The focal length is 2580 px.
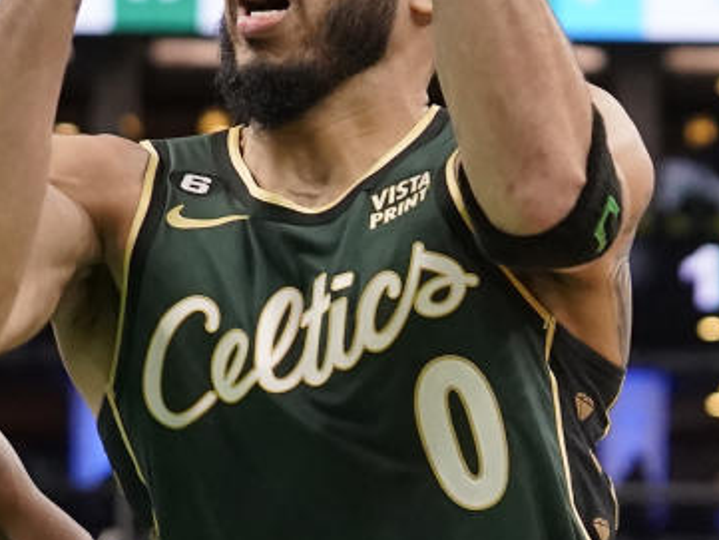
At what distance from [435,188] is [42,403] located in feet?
70.5

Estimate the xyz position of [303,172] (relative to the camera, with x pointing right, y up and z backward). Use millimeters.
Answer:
(-83, 145, -3821)

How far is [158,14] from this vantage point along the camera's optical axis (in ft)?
70.4

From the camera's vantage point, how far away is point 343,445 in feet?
11.4

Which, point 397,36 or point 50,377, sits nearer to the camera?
point 397,36

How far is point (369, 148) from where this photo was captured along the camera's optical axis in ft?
12.5

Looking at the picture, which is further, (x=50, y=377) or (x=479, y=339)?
(x=50, y=377)

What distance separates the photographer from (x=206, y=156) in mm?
3887

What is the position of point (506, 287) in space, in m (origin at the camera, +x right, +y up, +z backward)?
(0.20, -0.02, -3.54)

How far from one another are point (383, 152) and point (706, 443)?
833 inches

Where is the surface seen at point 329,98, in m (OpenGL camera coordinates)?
(-0.04, 0.25, -3.81)

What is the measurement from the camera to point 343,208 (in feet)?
12.2

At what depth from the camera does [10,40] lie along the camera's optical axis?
3351 mm

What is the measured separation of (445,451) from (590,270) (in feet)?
1.12

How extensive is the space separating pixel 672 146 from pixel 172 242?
21.6m

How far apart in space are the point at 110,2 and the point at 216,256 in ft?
59.0

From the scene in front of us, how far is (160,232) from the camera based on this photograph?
3742 mm

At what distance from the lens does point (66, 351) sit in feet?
12.9

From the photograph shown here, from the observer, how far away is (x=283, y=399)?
139 inches

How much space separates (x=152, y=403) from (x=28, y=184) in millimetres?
423
